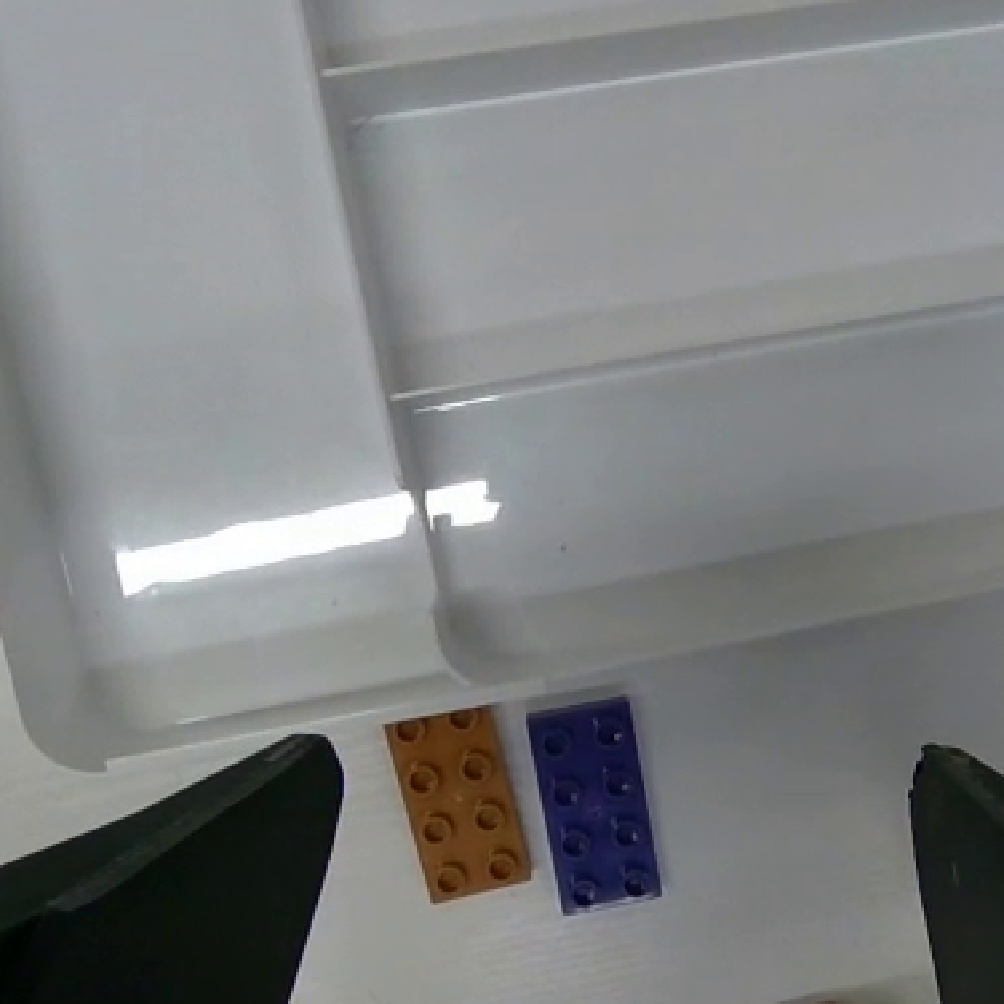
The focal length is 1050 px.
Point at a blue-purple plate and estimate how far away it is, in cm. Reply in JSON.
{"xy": [596, 805], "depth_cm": 32.1}
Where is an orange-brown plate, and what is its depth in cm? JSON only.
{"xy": [457, 802], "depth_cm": 31.6}
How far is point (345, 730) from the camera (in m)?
0.312
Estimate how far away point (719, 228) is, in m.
0.303
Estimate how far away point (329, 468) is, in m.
0.303
